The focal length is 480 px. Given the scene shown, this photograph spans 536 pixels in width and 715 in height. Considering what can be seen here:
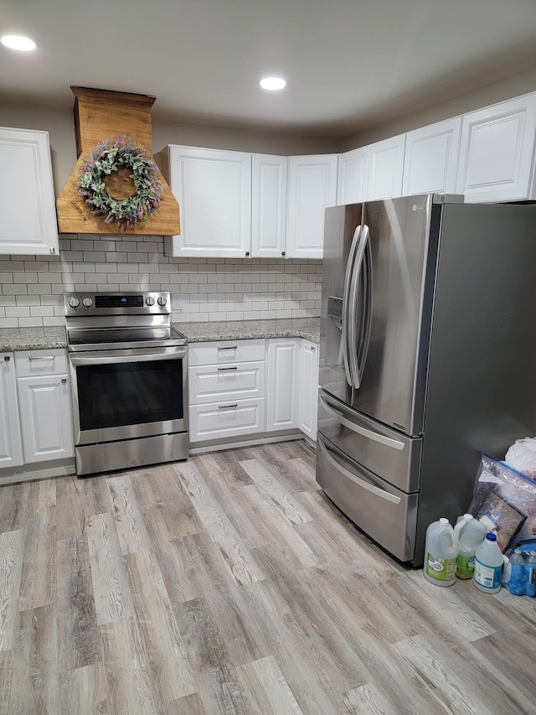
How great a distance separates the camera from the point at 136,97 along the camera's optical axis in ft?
9.93

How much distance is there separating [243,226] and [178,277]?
66 centimetres

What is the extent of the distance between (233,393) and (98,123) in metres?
2.02

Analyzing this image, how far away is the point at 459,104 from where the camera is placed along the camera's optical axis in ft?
9.63

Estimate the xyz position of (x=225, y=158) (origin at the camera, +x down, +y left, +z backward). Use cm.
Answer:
(-145, 31, -349)

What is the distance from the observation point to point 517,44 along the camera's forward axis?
2.19 m

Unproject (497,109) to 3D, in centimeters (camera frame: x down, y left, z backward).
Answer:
(-116, -107, -224)

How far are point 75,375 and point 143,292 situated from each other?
91cm

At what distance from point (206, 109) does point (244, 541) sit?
2.78 meters

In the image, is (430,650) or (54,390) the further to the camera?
(54,390)

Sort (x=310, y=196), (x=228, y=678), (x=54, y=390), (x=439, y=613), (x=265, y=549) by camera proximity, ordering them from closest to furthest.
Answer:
(x=228, y=678), (x=439, y=613), (x=265, y=549), (x=54, y=390), (x=310, y=196)

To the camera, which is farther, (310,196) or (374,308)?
(310,196)

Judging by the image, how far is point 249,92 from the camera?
9.58ft

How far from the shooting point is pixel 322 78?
104 inches

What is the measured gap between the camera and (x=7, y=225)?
3039mm

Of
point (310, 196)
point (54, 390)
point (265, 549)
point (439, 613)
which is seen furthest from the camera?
point (310, 196)

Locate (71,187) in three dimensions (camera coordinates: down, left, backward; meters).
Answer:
(-1.08, 1.25, -3.04)

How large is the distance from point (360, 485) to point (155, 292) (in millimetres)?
2154

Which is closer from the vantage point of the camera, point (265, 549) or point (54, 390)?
point (265, 549)

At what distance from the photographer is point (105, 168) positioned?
2.99 meters

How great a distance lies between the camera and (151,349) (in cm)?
324

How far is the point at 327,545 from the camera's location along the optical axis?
8.32ft

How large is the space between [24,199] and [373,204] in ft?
7.21
